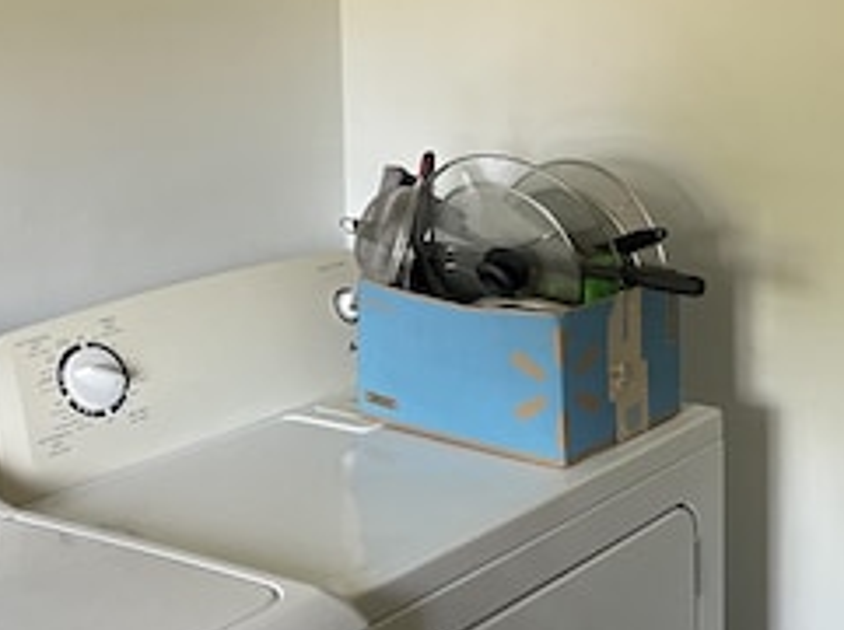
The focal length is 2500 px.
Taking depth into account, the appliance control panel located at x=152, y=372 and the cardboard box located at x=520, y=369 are 0.5 metres apart.
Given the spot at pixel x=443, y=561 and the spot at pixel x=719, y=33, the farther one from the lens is the spot at pixel x=719, y=33.
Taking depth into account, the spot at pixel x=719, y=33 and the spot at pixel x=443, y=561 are 1.0 metres apart.
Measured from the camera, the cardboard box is 3.2 metres away.
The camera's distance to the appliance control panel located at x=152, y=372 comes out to 3.2 metres.
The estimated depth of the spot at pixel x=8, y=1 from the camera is 3.3 metres.
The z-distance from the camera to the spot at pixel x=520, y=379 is 3.2 metres.
